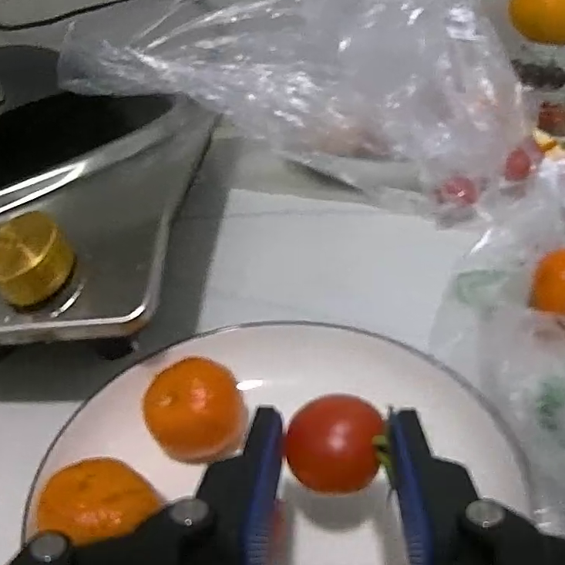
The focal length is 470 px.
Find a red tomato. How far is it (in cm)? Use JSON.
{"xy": [334, 445], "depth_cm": 11.3}
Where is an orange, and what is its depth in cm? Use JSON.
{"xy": [563, 280], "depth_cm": 22.2}
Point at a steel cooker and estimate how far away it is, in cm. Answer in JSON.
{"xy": [28, 240], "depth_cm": 16.2}
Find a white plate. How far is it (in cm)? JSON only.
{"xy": [452, 386], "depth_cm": 17.8}
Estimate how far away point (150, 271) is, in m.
0.181
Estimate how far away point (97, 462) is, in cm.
13.8
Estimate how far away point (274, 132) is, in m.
0.355
